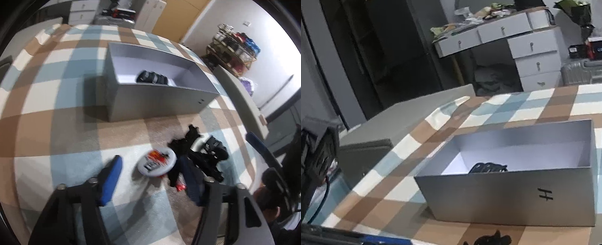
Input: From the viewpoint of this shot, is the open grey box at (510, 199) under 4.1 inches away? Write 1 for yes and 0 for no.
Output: 0
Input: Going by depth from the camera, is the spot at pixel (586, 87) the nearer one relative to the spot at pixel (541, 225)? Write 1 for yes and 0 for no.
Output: 0
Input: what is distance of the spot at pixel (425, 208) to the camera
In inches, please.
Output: ~12.5 inches
